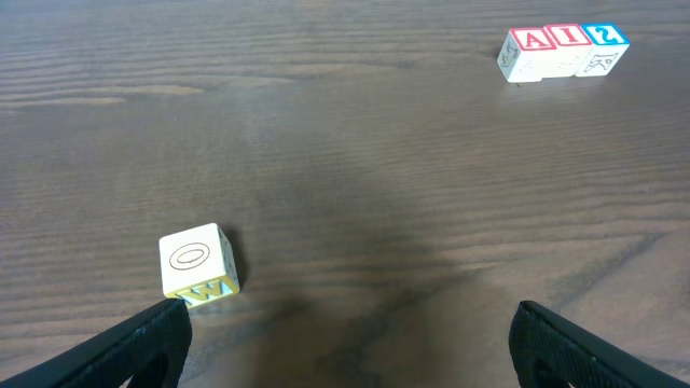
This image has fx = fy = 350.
Q1. Would carrying the block located at 197,260 to the pale wooden cube located at 528,52 move it farther from the camera or closer to the camera?
A1. farther

Q2. Which way along the image's horizontal axis does the pale wooden cube located at 528,52 need to go to meet the block located at 197,260? Reply with left or right.
A2. left

Q3. Looking at the picture, is the block located at 197,260 down or up from the pale wooden cube located at 528,52? Just say which.
A3. down

Q4. Does the width of the pale wooden cube located at 528,52 fall short of 96 mm? True or false?
A4. True

